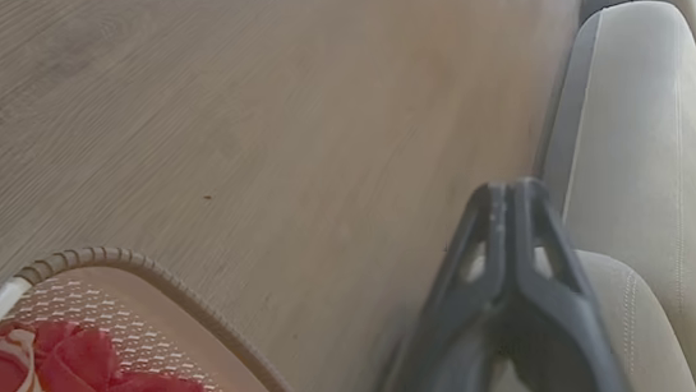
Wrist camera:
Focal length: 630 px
1. Which is nearer to us in this shot, the basket at (93, 270) or the point at (176, 185)?
the basket at (93, 270)
2. The point at (428, 110) vs the point at (32, 218): is the first one nearer the camera?
no
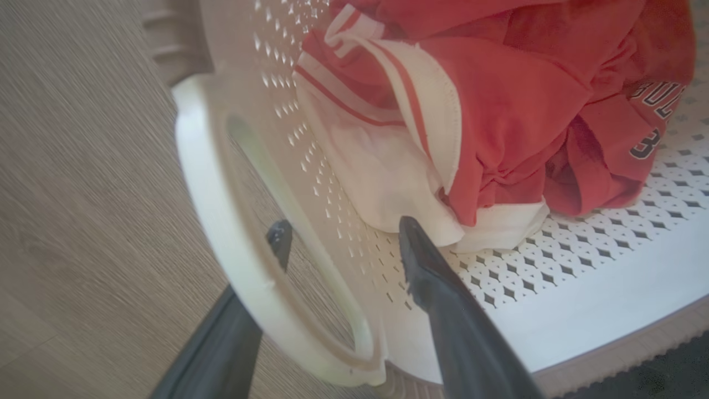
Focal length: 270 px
3. Which is nearer to us in this shot, the point at (118, 72) or the point at (91, 302)?
the point at (118, 72)
4. The point at (113, 314) vs the point at (588, 152): is the first one nearer the camera?
no
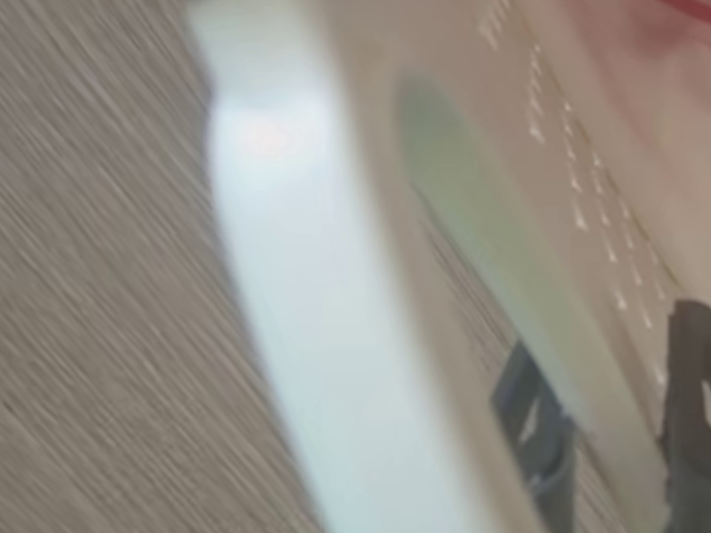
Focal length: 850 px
5. Which is nearer to us in this shot, the point at (647, 213) or the point at (165, 404)?
the point at (647, 213)
6. The point at (127, 146) vs the point at (635, 132): is the first one nearer the camera?
no
